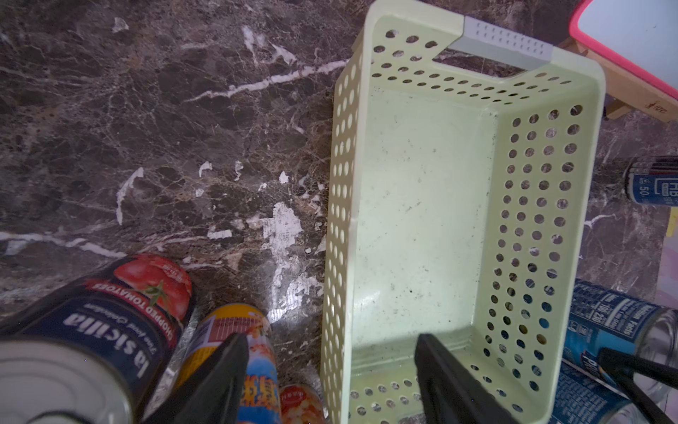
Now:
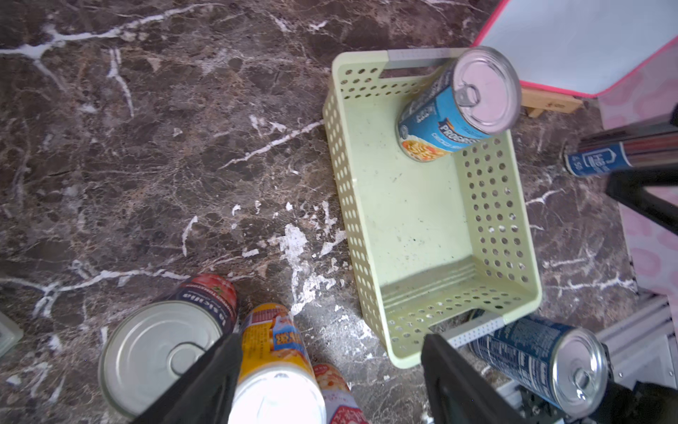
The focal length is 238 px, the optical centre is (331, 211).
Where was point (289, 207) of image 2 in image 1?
[284, 178]
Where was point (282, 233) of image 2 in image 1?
[268, 214]
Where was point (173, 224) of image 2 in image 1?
[103, 175]
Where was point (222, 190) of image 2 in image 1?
[186, 135]
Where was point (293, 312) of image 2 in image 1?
[270, 319]
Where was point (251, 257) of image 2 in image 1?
[220, 240]
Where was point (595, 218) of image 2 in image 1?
[637, 254]
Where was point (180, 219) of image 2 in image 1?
[115, 168]
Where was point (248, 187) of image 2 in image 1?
[227, 139]
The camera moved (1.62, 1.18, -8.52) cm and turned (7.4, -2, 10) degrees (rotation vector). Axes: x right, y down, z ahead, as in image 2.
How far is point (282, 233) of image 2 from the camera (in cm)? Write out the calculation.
Match in image 1: (268, 214)
Lens distortion: small
With the camera's turn undone = (268, 214) rotated by (-7.4, 2, -10) degrees = (280, 255)
Disparity in y = 255 − 233 = 22 px
Pixels from centre = 255 − 211 = 44 px
Depth = (focal length × move down − pixels from centre × move ahead) / disparity = (238 × 1.18 − 44 × (-8.52)) / 22 = (280.84 − (-374.88)) / 22 = 655.72 / 22 = 29.8 cm
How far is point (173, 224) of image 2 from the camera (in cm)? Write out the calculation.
Match in image 1: (103, 175)
Lens distortion: small
With the camera's turn undone = (103, 175) rotated by (-7.4, 2, -10) degrees = (118, 244)
Disparity in x = 118 − 173 = -55 px
Pixels from centre = 118 − 331 = -213 px
Depth = (focal length × move right − pixels from centre × move ahead) / disparity = (238 × 1.62 − (-213) × (-8.52)) / (-55) = (385.56 − 1814.76) / (-55) = -1429.2 / (-55) = 26.0 cm
